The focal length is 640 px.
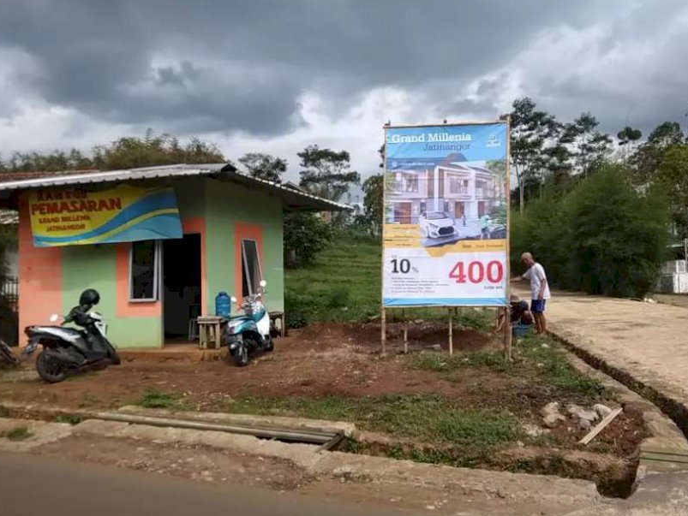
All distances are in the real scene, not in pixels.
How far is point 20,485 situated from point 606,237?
2452 centimetres

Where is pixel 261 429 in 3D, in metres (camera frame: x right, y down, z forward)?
(-0.80, 1.67, 6.21)

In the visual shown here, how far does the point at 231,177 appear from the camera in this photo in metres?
10.8

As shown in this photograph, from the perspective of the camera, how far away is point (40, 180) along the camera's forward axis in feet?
35.8

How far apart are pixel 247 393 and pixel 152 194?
4415mm

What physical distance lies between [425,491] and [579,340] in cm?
830

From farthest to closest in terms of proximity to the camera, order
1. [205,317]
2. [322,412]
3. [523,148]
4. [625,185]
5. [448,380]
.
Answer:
[523,148], [625,185], [205,317], [448,380], [322,412]

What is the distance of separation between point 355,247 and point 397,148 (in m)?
43.9

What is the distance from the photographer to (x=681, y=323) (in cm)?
1456

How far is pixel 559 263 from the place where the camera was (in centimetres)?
3226

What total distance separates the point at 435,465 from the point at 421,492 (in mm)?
604

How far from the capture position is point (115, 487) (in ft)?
16.2

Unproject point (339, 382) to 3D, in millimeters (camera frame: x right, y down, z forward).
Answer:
(-53, 1599, 8139)

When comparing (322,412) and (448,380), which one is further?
(448,380)

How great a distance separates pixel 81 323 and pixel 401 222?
16.1 feet

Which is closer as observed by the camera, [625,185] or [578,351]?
[578,351]

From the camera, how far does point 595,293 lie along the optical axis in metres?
27.4

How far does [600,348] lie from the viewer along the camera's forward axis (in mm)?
10784

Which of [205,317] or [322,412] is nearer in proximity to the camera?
[322,412]

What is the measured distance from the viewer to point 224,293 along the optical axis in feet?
35.9

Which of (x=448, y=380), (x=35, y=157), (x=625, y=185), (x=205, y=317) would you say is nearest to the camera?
(x=448, y=380)

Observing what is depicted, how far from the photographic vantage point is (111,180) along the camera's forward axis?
10384 mm

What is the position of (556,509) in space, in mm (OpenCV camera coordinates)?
(1436, 1702, 4258)
